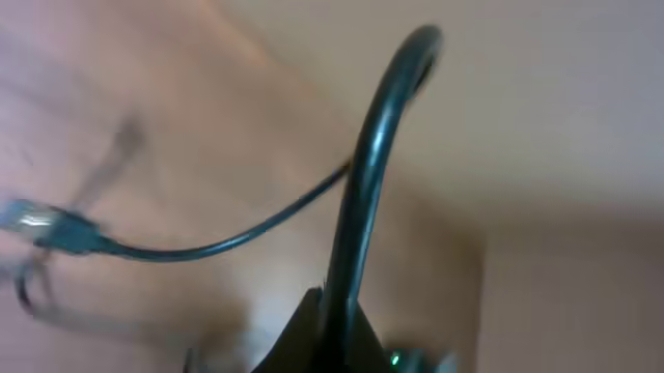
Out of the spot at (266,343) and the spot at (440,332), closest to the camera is the spot at (266,343).
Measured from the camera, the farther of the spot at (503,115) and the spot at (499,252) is the spot at (499,252).
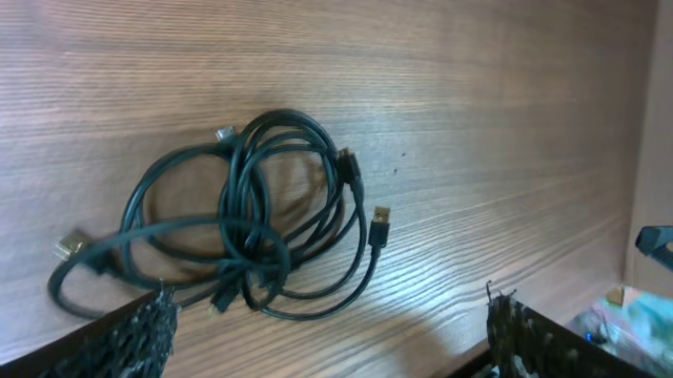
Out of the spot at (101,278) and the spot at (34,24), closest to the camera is the spot at (34,24).
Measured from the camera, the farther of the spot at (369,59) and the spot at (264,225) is the spot at (369,59).
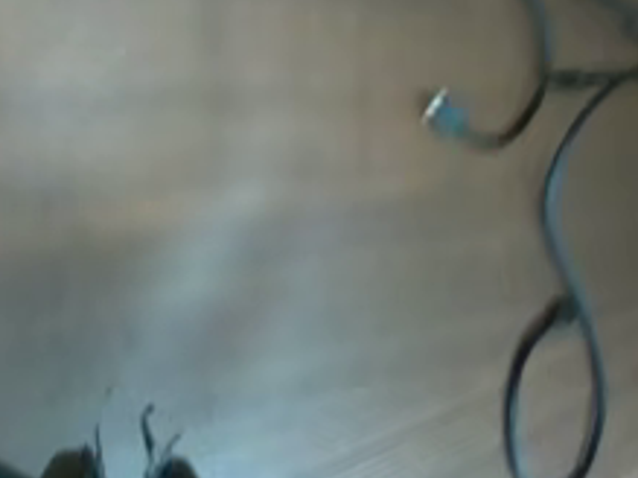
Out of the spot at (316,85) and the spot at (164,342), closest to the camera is the spot at (164,342).
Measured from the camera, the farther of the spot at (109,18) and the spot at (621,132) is the spot at (621,132).
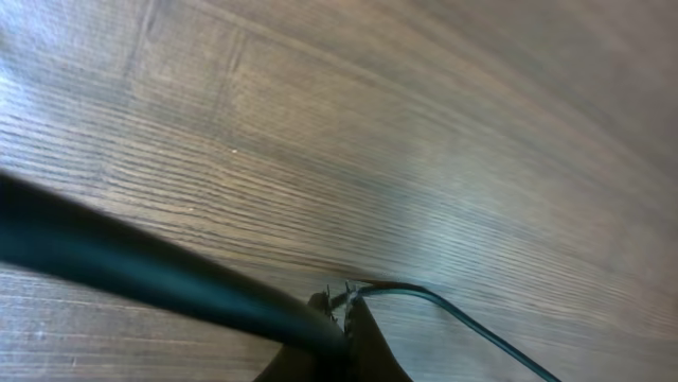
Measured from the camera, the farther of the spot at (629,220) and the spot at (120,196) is the spot at (629,220).
